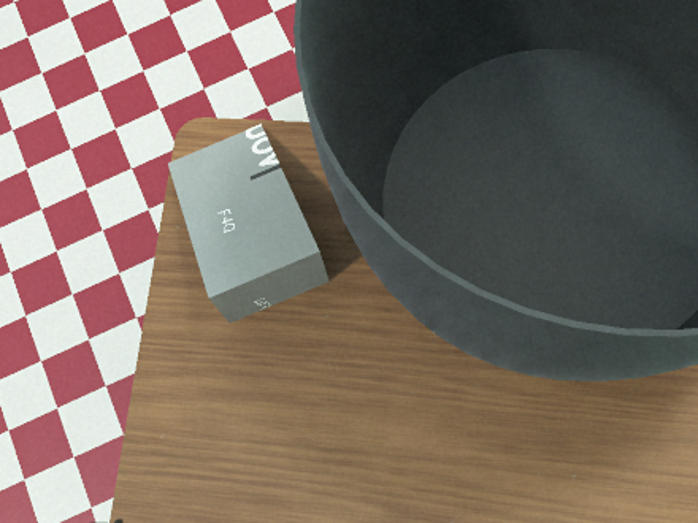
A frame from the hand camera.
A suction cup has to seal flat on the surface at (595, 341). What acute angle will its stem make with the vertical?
90 degrees
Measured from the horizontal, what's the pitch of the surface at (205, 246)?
24 degrees
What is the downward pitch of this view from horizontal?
70 degrees
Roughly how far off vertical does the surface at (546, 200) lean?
90 degrees
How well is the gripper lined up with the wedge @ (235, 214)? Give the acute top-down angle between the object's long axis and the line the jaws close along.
67 degrees
